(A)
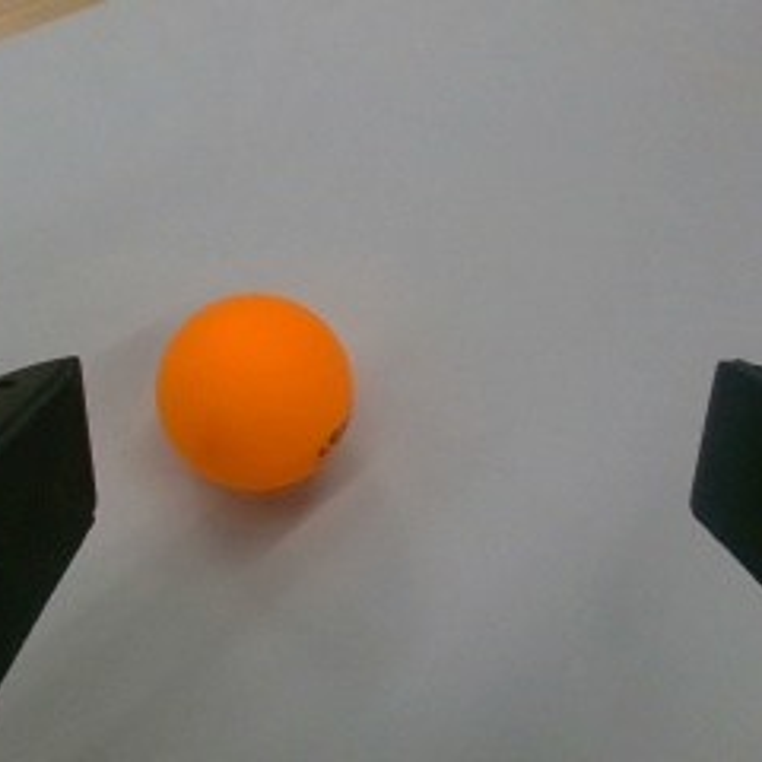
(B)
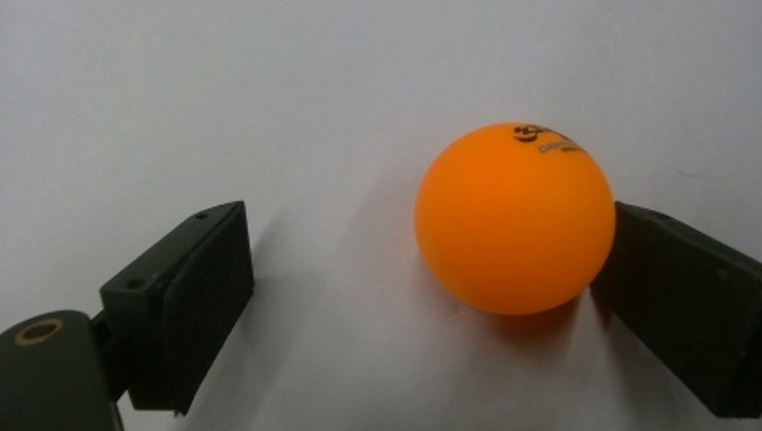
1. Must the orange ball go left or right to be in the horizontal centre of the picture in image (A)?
right
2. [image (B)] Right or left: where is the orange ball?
right
